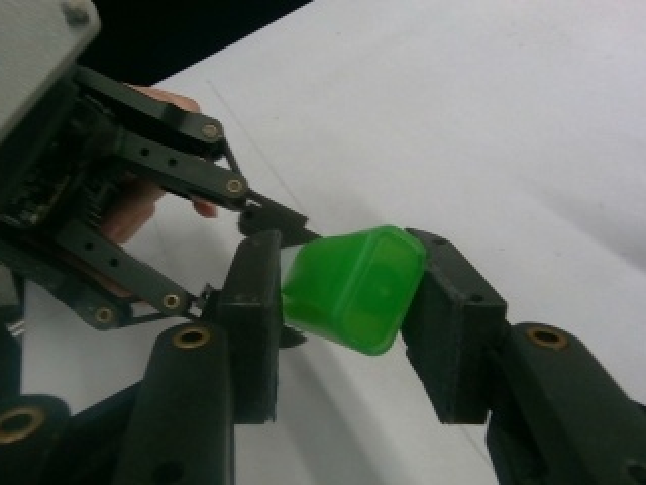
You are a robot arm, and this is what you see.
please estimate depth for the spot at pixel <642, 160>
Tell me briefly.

Relative to the camera, the spot at pixel <642, 160> sits at a depth of 23.4 centimetres.

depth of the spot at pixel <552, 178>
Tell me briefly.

The spot at pixel <552, 178> lies at roughly 24.2 centimetres from the camera.

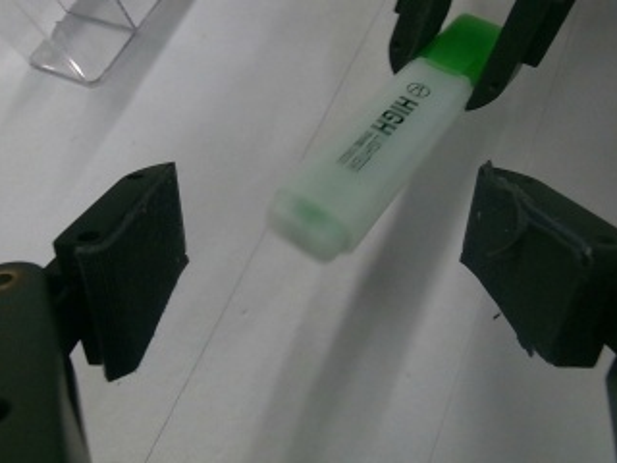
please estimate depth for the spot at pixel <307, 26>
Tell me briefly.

Relative to the camera, the spot at pixel <307, 26> sits at a depth of 22.6 centimetres.

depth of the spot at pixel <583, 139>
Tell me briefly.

The spot at pixel <583, 139> lies at roughly 18.0 centimetres from the camera.

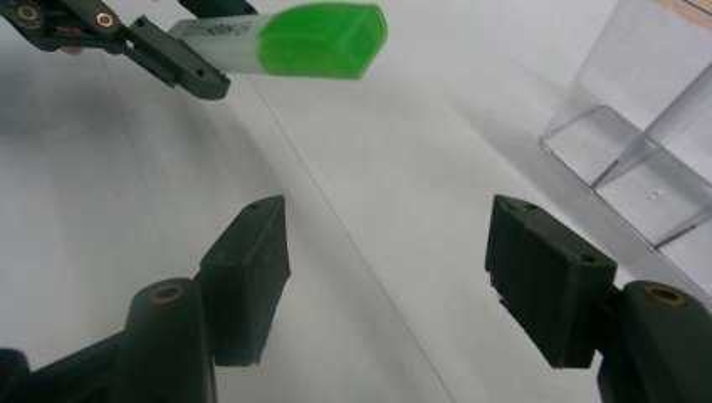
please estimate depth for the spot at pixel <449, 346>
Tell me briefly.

Relative to the camera, the spot at pixel <449, 346> sits at a depth of 17.1 centimetres.

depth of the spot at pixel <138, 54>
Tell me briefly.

The spot at pixel <138, 54> lies at roughly 14.5 centimetres from the camera.

